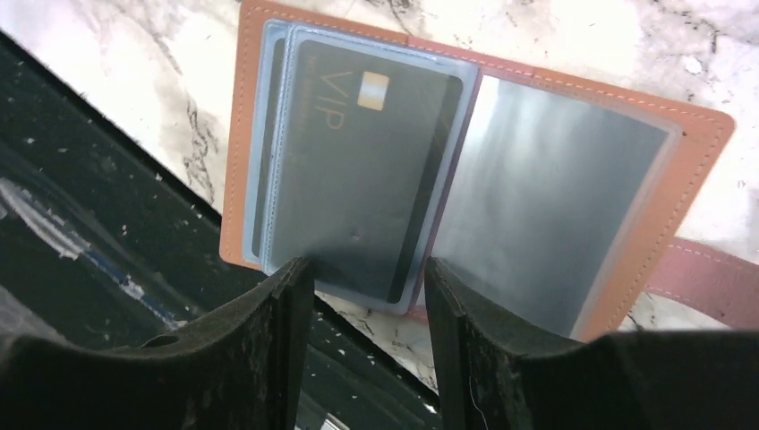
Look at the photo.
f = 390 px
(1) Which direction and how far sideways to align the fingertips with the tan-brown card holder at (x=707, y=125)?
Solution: Right by 10.4 centimetres
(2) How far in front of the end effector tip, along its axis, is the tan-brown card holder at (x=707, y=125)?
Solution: 1.5 centimetres
